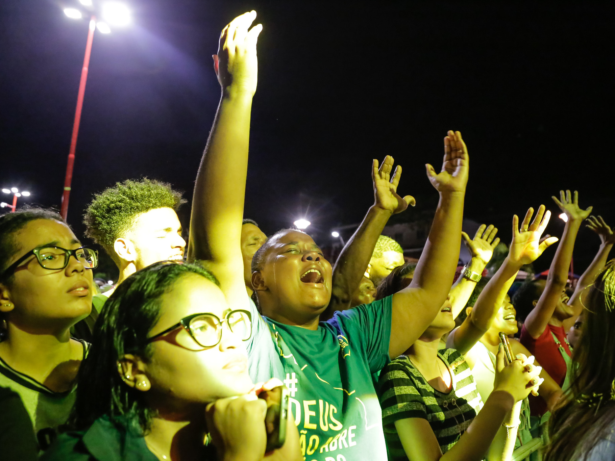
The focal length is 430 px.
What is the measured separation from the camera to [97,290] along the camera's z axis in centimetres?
332

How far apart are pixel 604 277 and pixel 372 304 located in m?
1.08

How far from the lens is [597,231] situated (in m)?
5.89

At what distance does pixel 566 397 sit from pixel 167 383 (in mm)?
1762

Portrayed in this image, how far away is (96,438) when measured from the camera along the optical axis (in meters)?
1.20

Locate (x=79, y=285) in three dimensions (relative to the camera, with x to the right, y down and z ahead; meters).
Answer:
(-0.99, 0.24, 1.87)

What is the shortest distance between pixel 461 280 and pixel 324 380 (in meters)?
2.10

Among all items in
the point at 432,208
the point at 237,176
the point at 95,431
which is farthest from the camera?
the point at 432,208

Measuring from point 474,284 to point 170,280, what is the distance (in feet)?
9.42

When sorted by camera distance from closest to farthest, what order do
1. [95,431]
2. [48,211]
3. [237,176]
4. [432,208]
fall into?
[95,431], [237,176], [48,211], [432,208]

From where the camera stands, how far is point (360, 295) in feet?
13.6

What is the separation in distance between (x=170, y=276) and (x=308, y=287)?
938mm

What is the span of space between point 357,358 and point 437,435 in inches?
29.6

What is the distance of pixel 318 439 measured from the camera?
5.96 ft

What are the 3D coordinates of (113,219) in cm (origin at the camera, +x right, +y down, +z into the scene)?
(-150, -9, 333)

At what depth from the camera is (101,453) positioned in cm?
118

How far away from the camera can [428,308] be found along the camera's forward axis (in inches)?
92.3

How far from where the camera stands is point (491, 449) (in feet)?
8.64

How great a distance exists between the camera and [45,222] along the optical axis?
192cm

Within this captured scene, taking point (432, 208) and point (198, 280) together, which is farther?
point (432, 208)

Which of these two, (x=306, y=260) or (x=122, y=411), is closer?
(x=122, y=411)

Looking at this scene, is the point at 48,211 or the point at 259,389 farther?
the point at 48,211

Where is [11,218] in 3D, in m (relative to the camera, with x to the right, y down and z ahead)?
(-1.30, -0.05, 1.88)
